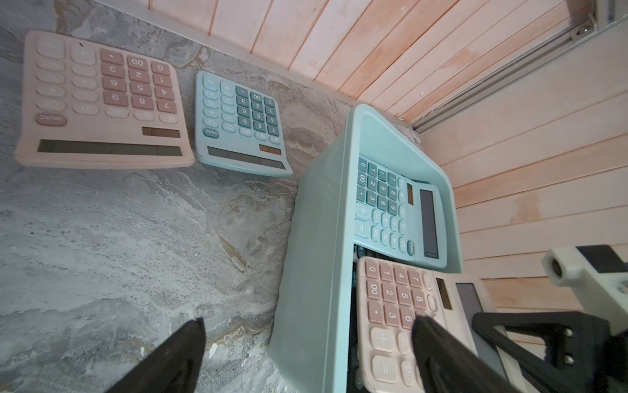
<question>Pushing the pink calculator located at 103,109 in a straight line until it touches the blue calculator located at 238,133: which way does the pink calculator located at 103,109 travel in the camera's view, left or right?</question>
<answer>right</answer>
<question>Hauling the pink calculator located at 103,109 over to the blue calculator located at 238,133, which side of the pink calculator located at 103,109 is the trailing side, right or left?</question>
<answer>left</answer>
